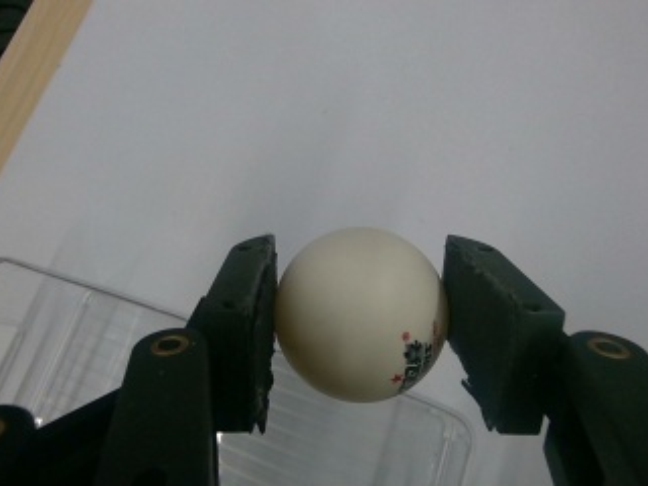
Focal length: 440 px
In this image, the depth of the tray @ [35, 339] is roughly 31.0 centimeters.
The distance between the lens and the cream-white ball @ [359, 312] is 7.5 centimeters.
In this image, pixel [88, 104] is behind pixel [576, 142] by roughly 8.6 centimeters.
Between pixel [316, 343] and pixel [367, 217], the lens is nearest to pixel [316, 343].
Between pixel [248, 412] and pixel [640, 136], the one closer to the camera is pixel [248, 412].
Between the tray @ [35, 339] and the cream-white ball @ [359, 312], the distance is 32.1 centimeters.
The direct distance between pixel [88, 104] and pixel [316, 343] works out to 36.7 centimeters.
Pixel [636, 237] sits 25.3 centimeters from the camera.
